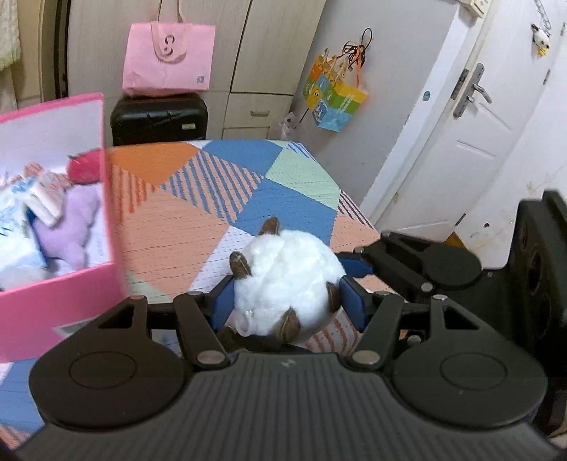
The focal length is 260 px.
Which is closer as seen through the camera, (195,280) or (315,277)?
(315,277)

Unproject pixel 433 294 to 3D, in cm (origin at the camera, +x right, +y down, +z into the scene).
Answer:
(8.7, 4.5, 13.4)

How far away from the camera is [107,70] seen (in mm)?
694

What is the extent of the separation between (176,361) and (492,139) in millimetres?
1362

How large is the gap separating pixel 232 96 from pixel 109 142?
1.899 feet

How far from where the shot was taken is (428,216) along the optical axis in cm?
119.1

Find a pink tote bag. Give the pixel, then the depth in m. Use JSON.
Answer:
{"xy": [169, 60], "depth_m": 0.716}

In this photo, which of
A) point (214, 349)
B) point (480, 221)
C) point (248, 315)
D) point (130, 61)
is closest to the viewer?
point (214, 349)

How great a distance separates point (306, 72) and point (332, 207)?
99.2cm

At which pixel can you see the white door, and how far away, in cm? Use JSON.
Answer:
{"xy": [489, 117], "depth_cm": 78.9}

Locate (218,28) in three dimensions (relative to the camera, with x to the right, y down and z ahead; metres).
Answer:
(-0.262, -0.733, 0.804)

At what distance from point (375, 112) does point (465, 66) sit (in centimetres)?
37.3

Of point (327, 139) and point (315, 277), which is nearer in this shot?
point (315, 277)

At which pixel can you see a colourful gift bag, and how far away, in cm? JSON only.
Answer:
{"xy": [335, 98], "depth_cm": 82.8}

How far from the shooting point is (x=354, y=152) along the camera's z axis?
94.9 cm

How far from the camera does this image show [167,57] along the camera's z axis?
0.707 metres

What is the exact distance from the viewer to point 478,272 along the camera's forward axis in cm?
13.1

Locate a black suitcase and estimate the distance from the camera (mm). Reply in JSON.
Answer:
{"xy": [158, 119], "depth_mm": 762}

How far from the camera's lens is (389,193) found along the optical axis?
961mm

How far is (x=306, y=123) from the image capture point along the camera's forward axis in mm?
1203

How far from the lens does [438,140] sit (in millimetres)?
792
